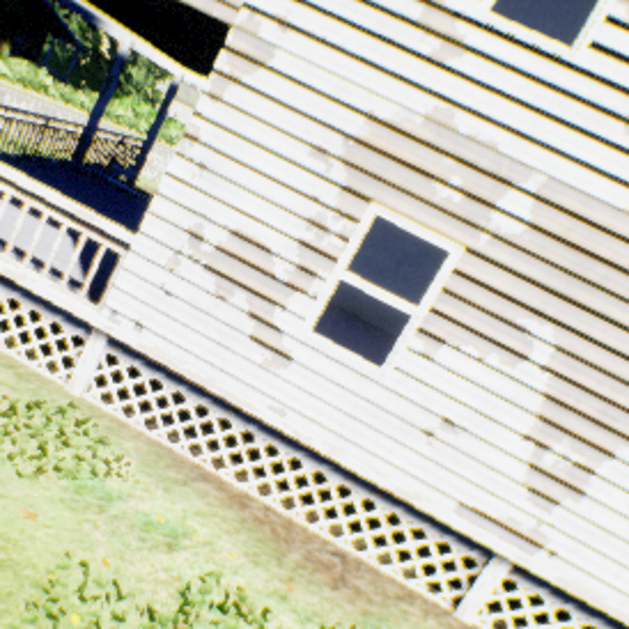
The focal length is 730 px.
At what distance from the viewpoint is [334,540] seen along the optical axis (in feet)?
27.6

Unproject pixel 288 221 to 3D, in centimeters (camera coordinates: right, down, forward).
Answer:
(-34, -97, 783)

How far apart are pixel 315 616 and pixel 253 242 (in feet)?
12.4

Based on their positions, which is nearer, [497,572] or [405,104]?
[405,104]

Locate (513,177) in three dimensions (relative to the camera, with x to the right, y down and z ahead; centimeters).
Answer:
(182, -131, 764)

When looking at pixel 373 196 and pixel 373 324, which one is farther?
pixel 373 324

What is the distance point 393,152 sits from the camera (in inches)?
302

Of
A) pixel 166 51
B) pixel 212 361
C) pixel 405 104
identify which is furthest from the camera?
pixel 166 51

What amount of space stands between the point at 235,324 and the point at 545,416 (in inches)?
129

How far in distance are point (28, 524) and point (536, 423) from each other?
510 cm

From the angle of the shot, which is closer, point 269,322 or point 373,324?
point 269,322

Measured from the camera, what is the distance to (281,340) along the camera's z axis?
803cm

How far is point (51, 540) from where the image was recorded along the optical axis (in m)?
5.66

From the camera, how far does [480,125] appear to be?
7579 mm

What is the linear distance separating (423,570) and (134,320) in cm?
452

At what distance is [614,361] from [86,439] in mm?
5348

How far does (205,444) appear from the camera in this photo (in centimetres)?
838

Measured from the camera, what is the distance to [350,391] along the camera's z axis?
8067 mm

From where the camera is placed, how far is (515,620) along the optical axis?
9.08 meters

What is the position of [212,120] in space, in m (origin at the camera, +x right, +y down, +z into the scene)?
(-1.13, -2.04, 7.73)

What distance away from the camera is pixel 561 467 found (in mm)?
8035

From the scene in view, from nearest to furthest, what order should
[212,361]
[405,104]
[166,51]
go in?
[405,104]
[212,361]
[166,51]

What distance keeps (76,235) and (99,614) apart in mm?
7535
